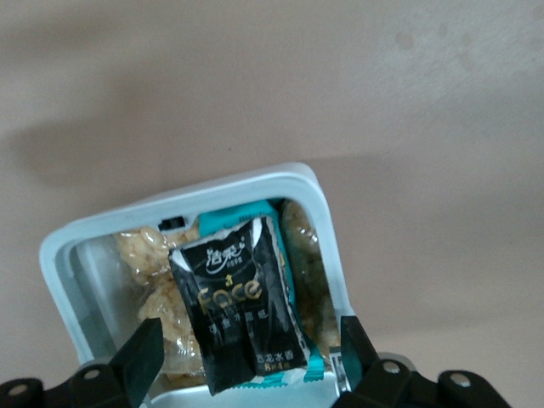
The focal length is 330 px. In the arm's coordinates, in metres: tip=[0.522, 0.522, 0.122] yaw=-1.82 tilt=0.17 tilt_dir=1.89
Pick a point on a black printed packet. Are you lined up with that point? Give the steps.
Black printed packet: pixel (242, 306)
Going straight down, the gripper lands at: (252, 325)
Gap right in the image ≈ -0.003 m
Gap up in the image ≈ 0.015 m
Image right, in the arm's axes = (cos(yaw), sin(yaw)) = (cos(-1.82), sin(-1.82)) = (-0.247, -0.969)
Image up, in the arm's axes = (-sin(yaw), cos(yaw)) = (0.969, -0.247)
Move = gap right * image right + gap up * image up = -0.003 * (-0.247, -0.969) + 0.015 * (0.969, -0.247) = (0.015, -0.001) m
Target = tip + move = (0.522, 0.522) + (0.015, -0.001) = (0.537, 0.521) m
Distance to move = sqrt(0.015^2 + (-0.001)^2) = 0.015 m
Lined up (within 0.02 m)? 0.015 < 0.02, so yes
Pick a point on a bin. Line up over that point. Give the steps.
Bin: pixel (59, 255)
Going straight down, the gripper lands at: (252, 325)
Gap right in the image ≈ -0.103 m
Gap up in the image ≈ 0.032 m
Image right, in the arm's axes = (cos(yaw), sin(yaw)) = (cos(-1.82), sin(-1.82)) = (-0.247, -0.969)
Image up, in the arm's axes = (-sin(yaw), cos(yaw)) = (0.969, -0.247)
Move = gap right * image right + gap up * image up = -0.103 * (-0.247, -0.969) + 0.032 * (0.969, -0.247) = (0.056, 0.092) m
Target = tip + move = (0.522, 0.522) + (0.056, 0.092) = (0.578, 0.614) m
Distance to move = sqrt(0.056^2 + 0.092^2) = 0.108 m
Lined up before the move (within 0.02 m)? 0.108 >= 0.02, so no
